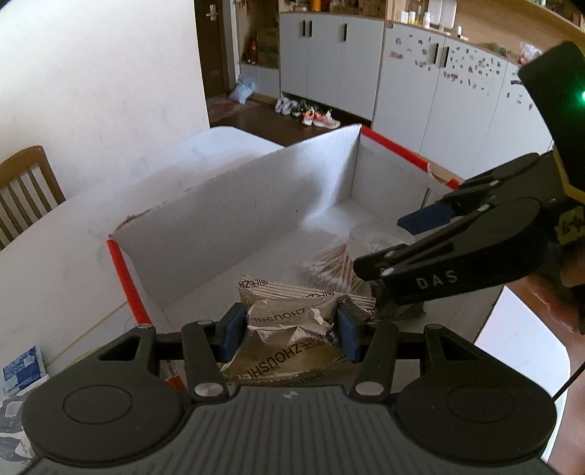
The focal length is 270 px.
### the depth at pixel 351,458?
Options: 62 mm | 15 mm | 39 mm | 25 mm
39 mm

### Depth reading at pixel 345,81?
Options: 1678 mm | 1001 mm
1678 mm

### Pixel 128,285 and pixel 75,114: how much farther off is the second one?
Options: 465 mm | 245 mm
465 mm

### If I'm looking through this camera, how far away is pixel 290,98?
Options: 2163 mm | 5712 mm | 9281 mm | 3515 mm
2163 mm

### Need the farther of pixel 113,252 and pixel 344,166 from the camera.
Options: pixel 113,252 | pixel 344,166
pixel 344,166

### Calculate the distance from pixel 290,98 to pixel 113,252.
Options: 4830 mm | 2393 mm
2393 mm

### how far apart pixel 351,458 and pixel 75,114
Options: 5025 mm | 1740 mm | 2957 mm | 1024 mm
1024 mm

